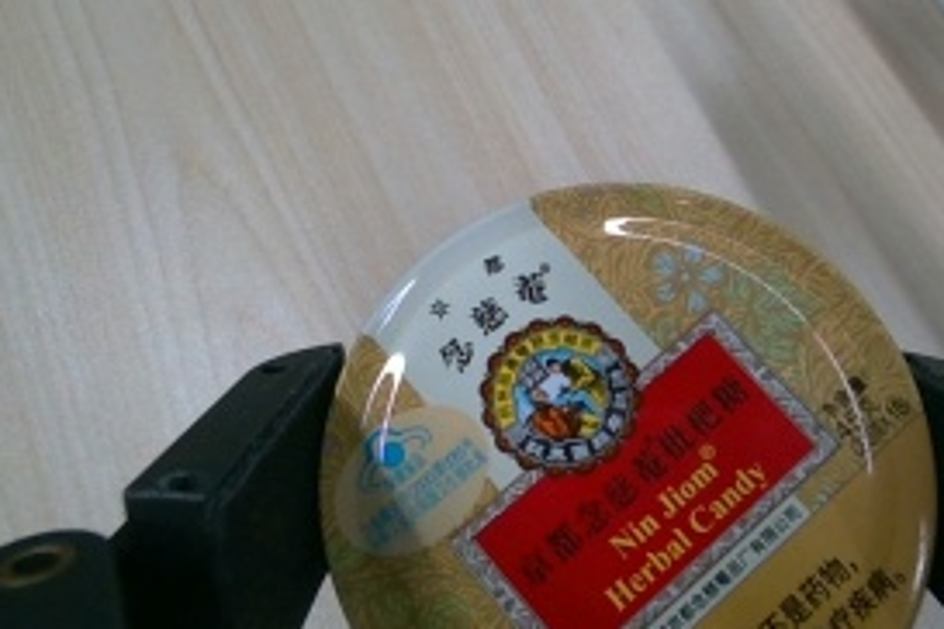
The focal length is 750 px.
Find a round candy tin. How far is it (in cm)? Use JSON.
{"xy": [627, 492], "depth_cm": 7.3}
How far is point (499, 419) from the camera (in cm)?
7.5
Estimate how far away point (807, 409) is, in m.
0.07
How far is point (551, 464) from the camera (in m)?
0.07
